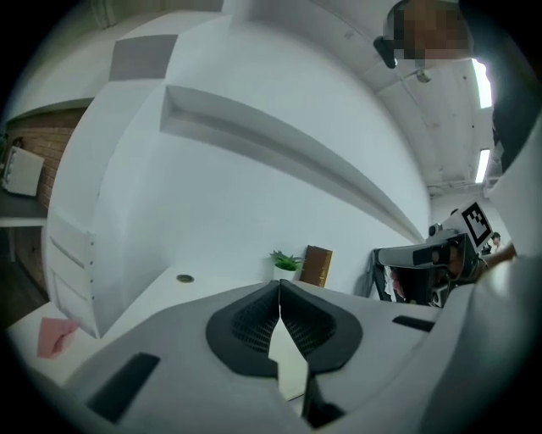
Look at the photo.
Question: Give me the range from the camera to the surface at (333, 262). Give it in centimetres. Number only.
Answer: 79.6

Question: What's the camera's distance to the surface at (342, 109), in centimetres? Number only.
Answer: 68.0

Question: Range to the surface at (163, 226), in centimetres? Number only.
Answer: 44.8

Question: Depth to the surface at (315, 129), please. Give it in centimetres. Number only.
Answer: 56.4

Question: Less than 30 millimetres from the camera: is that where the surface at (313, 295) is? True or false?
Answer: false

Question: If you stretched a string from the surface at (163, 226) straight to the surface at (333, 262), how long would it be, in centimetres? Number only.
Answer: 97.9

